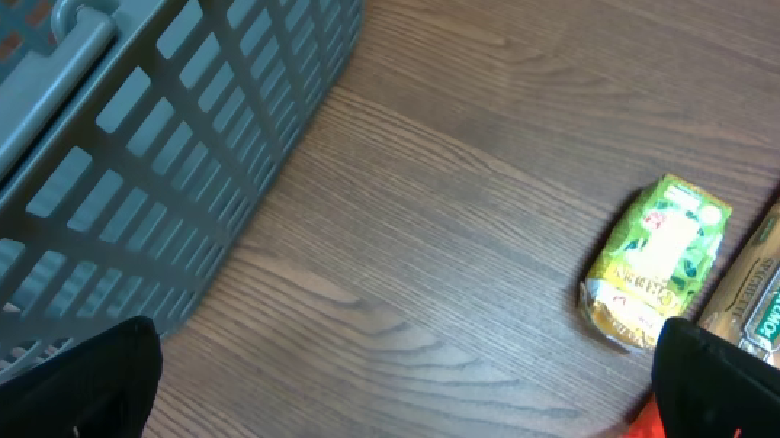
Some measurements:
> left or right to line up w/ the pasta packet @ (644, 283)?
right
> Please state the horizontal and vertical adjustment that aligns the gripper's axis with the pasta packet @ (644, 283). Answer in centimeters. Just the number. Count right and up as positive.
(18.1, -14.9)
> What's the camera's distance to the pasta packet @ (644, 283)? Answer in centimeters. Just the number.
34.5
